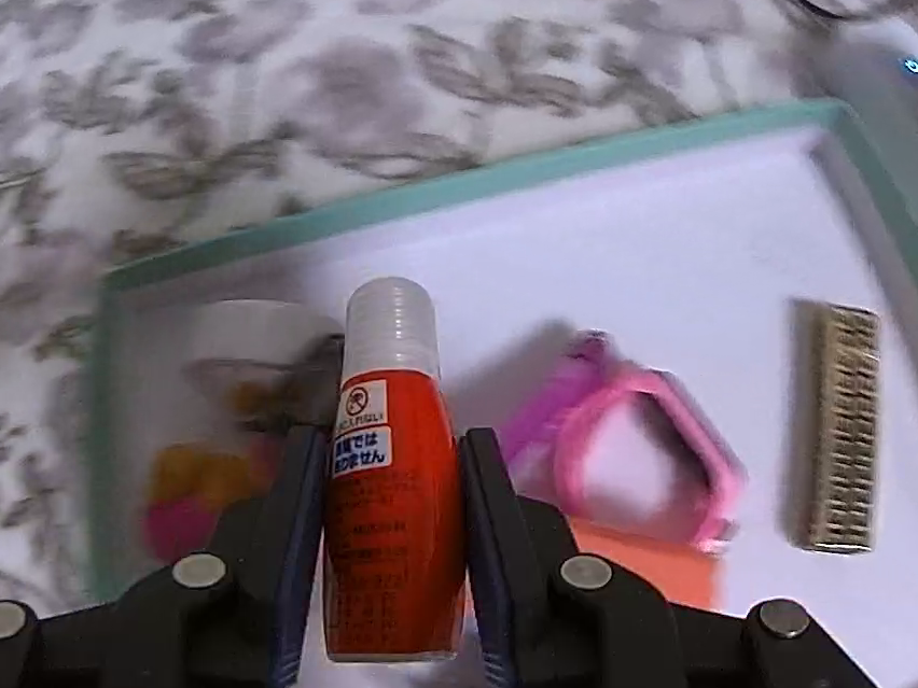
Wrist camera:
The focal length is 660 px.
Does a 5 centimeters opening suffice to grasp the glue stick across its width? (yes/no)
yes
